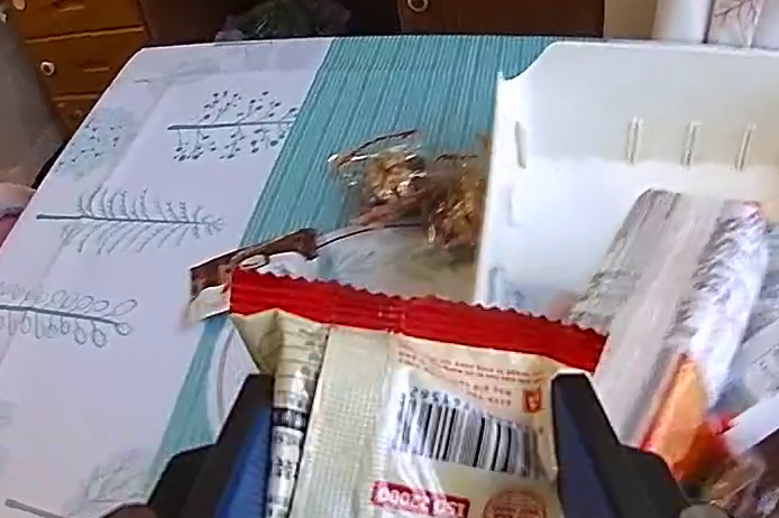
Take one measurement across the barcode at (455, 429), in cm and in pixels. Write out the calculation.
Physical span ≈ 2.5 cm
Opposite edges: (396, 418), (536, 445)
Span in pixels = √((536 − 396)² + (445 − 418)²) = 143 px
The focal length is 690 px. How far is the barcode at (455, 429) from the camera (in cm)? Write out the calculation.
Depth = focal length × physical span ÷ span in pixels = 690 × 2.5 ÷ 143 = 12.1 cm
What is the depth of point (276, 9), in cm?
147.7
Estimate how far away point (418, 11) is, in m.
1.11
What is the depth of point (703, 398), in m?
0.23
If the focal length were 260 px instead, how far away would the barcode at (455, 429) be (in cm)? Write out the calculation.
Depth = focal length × physical span ÷ span in pixels = 260 × 2.5 ÷ 143 = 4.5 cm
